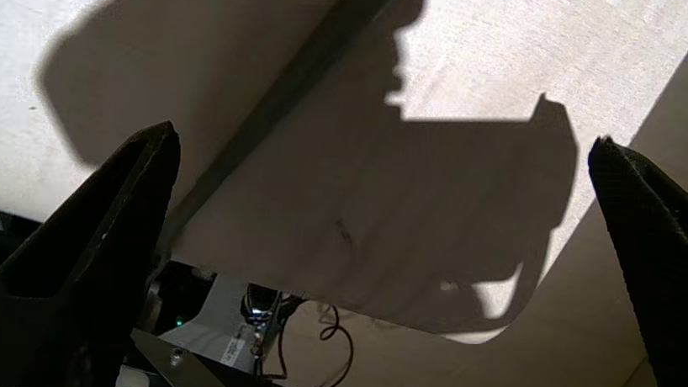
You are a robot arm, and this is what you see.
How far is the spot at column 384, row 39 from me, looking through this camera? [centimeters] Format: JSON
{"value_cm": 13.9}

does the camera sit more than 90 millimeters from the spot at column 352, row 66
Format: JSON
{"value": true}

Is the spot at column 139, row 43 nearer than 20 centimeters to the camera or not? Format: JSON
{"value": true}

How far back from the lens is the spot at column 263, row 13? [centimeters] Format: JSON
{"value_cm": 13.4}

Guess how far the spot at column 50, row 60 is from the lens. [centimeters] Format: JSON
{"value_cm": 13.4}

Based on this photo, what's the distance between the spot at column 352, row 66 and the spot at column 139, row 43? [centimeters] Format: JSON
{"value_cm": 5.5}

